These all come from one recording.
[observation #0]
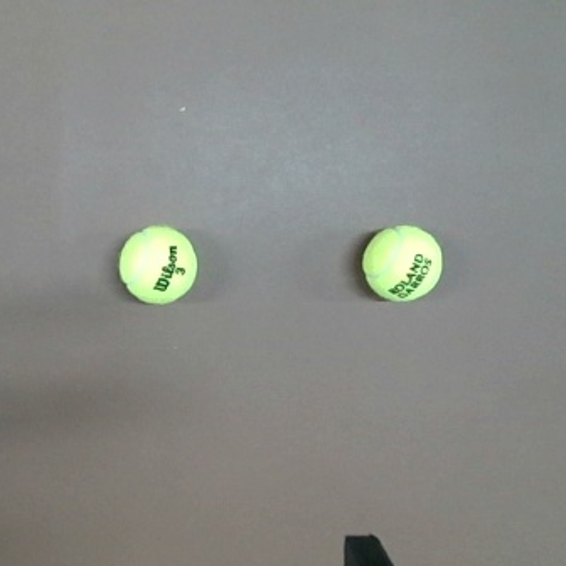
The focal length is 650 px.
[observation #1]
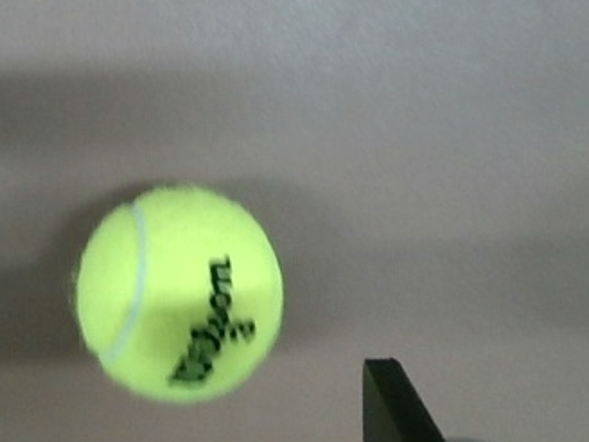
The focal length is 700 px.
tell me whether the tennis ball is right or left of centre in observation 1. Left
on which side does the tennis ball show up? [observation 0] Left
